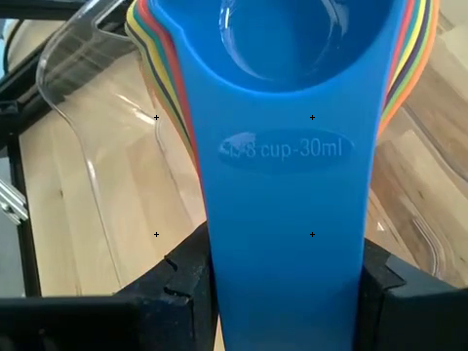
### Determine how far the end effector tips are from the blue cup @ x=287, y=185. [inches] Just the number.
1.7

